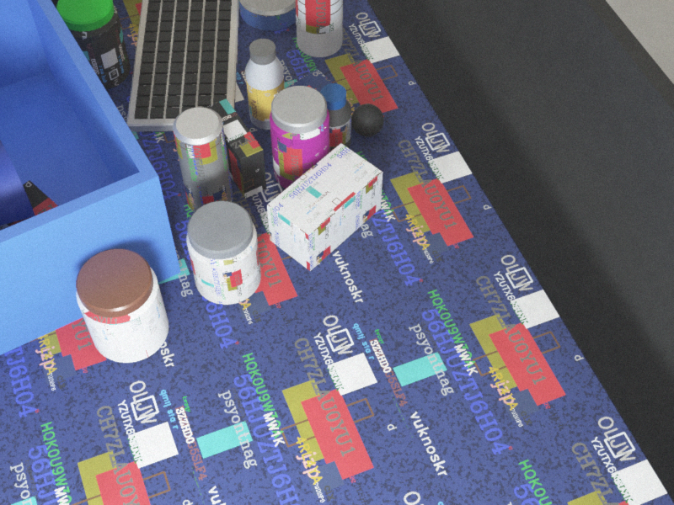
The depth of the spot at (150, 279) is 986mm.
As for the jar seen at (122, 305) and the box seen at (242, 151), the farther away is the box.
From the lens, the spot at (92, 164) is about 1199mm away.
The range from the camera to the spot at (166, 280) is 1108mm.
